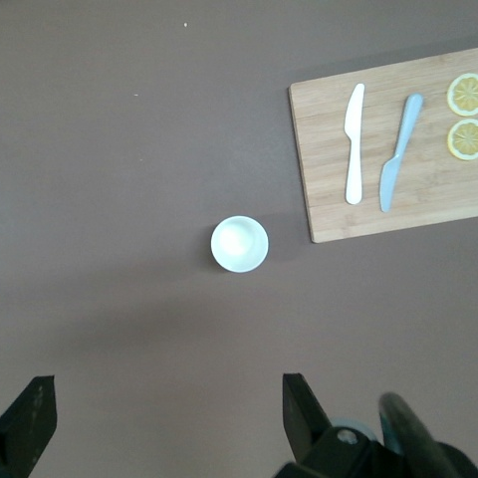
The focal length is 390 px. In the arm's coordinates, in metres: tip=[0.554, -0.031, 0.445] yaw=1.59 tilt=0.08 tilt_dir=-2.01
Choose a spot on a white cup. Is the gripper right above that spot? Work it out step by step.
White cup: at (239, 244)
Where the gripper would land: (206, 256)
Offset right in the picture: about 0.050 m
Offset up in the picture: about 0.020 m
Picture right, in the arm's axes = (cos(yaw), sin(yaw)) = (cos(1.59), sin(1.59)) = (-0.019, 1.000)
Picture up, in the arm's axes = (-sin(yaw), cos(yaw)) = (-1.000, -0.019)
Move = offset right * picture right + offset up * picture up = 0.050 * (-0.019, 1.000) + 0.020 * (-1.000, -0.019) = (-0.021, 0.050) m
Target = tip + move = (0.554, -0.031) + (-0.021, 0.050) = (0.533, 0.019) m
Length of the move = sqrt((-0.021)^2 + 0.050^2) = 0.054 m
Lined up (within 0.02 m)? 0.054 >= 0.02, so no
